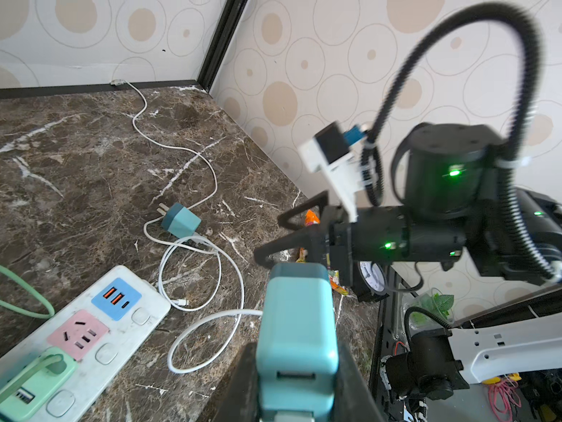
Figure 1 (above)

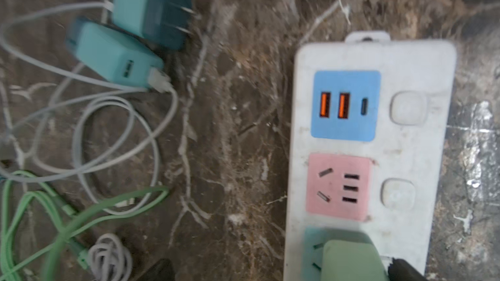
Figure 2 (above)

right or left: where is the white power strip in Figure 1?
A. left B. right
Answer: A
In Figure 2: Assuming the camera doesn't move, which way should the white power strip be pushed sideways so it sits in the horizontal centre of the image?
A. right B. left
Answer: B
